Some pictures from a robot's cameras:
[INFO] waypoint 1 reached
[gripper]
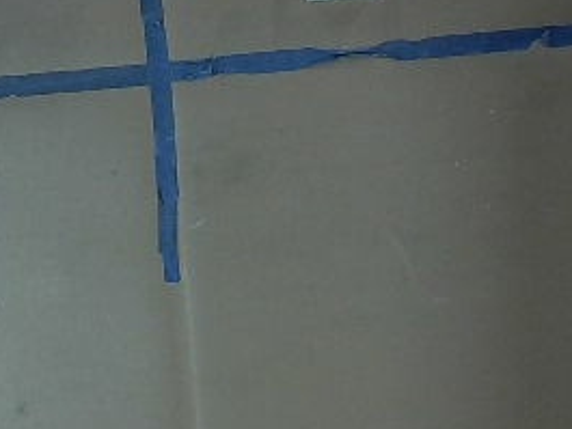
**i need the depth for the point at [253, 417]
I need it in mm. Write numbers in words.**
Five hundred eight millimetres

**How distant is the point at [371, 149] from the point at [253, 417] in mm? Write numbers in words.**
One hundred forty-seven millimetres

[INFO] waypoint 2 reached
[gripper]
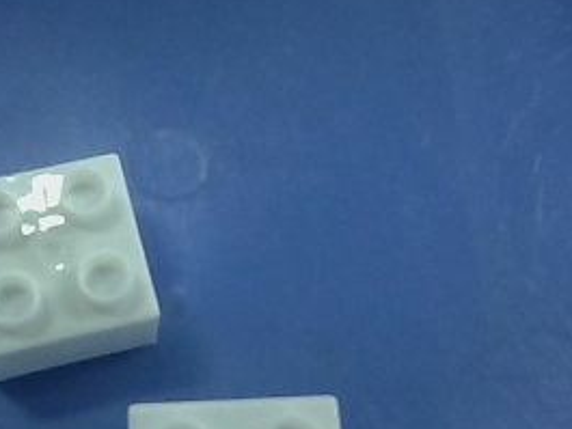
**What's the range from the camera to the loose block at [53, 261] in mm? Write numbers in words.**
One hundred seventy-two millimetres

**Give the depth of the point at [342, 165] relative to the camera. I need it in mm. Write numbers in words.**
Two hundred ten millimetres

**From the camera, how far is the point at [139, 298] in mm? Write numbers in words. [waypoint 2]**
One hundred seventy-two millimetres

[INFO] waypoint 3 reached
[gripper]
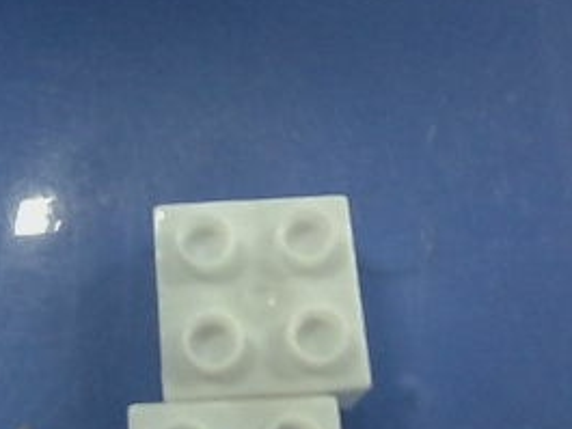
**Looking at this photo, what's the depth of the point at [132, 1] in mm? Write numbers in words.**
Two hundred millimetres

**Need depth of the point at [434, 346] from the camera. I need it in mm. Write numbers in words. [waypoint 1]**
Five hundred eleven millimetres

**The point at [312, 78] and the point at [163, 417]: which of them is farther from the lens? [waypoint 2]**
The point at [312, 78]

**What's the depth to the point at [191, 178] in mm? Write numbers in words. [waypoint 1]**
Four hundred seventy-eight millimetres

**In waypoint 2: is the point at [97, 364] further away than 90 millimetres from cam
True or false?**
True

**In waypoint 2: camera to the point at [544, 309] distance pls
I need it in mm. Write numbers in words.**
Two hundred five millimetres

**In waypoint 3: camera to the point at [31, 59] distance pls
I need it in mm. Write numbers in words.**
One hundred ninety-three millimetres

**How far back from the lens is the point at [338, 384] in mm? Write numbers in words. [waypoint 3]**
One hundred fifty-five millimetres

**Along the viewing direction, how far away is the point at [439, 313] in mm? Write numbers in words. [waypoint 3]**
One hundred eighty-three millimetres

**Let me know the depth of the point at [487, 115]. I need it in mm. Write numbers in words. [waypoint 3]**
One hundred ninety-eight millimetres

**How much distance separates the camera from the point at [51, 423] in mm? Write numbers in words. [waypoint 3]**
One hundred sixty-nine millimetres

